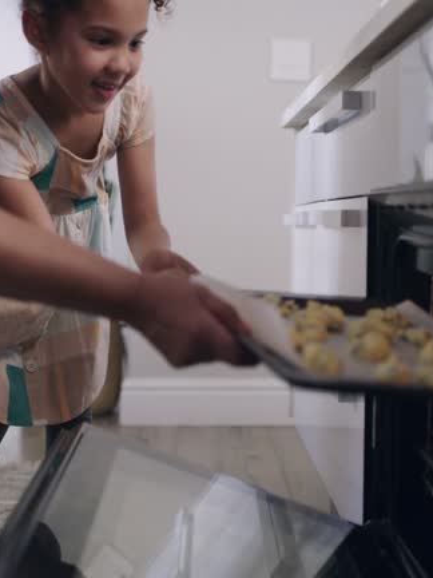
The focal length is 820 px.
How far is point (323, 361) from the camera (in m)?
0.578
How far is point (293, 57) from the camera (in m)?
2.434
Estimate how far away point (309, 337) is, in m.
0.686
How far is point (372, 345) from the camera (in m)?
0.643
